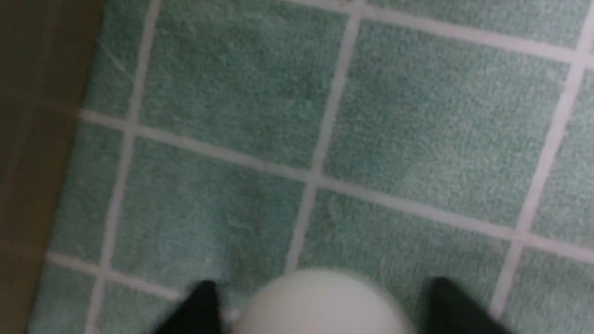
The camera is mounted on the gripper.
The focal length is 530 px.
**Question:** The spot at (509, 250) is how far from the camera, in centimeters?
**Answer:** 11.9

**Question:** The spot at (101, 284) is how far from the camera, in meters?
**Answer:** 0.141

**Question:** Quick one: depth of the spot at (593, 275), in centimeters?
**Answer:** 11.6

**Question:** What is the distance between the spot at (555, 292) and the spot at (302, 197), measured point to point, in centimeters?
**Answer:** 6.1

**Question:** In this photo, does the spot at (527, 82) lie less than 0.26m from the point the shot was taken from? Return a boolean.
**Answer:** true

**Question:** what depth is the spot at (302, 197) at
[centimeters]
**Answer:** 12.7

